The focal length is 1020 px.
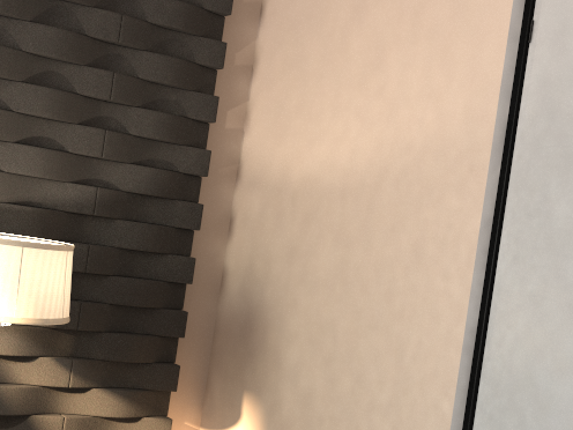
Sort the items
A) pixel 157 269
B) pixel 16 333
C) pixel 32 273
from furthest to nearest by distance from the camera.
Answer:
pixel 157 269, pixel 16 333, pixel 32 273

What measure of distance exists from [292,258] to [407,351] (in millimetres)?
751

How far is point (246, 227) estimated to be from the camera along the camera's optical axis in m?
3.83

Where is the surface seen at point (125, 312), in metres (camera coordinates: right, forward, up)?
(-0.57, 3.71, -0.35)

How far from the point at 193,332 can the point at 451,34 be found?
1617 millimetres

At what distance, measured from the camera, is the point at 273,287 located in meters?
3.60

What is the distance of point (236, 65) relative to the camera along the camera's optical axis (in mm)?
3939

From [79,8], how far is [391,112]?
117 cm

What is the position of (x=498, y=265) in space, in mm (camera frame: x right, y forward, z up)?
(564, 2665, -133)

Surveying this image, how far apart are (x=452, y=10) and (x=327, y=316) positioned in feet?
3.40

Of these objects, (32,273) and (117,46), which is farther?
(117,46)

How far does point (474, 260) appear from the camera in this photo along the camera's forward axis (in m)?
2.67

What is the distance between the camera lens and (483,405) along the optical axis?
2636 millimetres

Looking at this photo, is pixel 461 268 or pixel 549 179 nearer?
pixel 549 179

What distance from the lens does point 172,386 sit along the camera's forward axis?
3778mm

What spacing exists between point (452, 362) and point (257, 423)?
3.55 ft

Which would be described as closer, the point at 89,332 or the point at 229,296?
the point at 89,332

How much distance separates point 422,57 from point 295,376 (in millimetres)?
1135

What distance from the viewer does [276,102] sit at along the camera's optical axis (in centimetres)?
376

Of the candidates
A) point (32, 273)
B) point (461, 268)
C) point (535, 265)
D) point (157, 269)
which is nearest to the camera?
point (535, 265)

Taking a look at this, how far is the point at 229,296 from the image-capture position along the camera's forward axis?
388 cm

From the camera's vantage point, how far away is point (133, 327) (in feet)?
12.2

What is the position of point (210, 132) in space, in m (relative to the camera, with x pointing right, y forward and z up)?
(-0.28, 3.90, 0.31)
